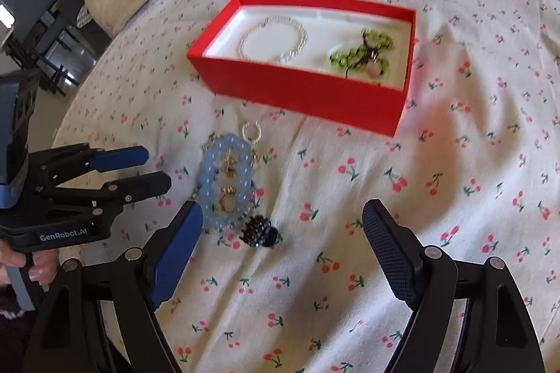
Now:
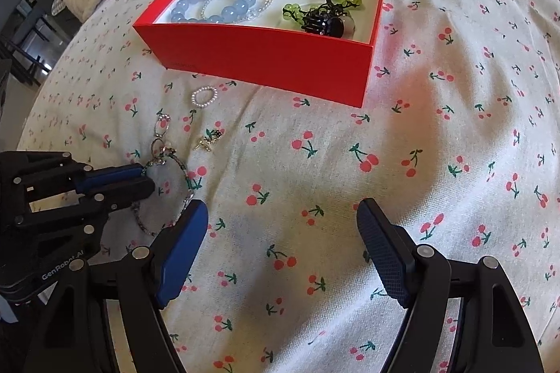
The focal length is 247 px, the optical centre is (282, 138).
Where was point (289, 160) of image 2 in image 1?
[335, 182]
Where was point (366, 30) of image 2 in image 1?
[398, 73]
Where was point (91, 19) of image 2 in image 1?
[123, 36]
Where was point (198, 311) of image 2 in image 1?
[253, 310]
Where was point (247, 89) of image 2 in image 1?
[295, 119]
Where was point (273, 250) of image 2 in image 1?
[321, 256]
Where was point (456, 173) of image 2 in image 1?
[469, 193]
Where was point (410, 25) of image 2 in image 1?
[434, 60]
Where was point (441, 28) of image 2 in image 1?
[460, 62]
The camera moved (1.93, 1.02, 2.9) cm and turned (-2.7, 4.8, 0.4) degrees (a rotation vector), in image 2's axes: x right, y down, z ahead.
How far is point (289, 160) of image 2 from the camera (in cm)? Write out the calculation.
In image 1: (335, 182)
Lens distortion: small
Corrected for the turn = (335, 182) rotated by (2.7, -4.8, -0.4) degrees = (314, 169)
Shift in x = 314 - 289 = 25 px
Pixels from centre = 314 - 282 = 32 px
Depth = (focal length * move right - pixels from centre * move ahead) / shift = (247 * 1.93 - 32 * 2.9) / 25 = (476.71 - 92.8) / 25 = 383.91 / 25 = 15.4 cm
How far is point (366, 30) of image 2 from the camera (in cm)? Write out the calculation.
In image 1: (398, 73)
Lens distortion: too large to triangulate
Depth: about 13.1 cm
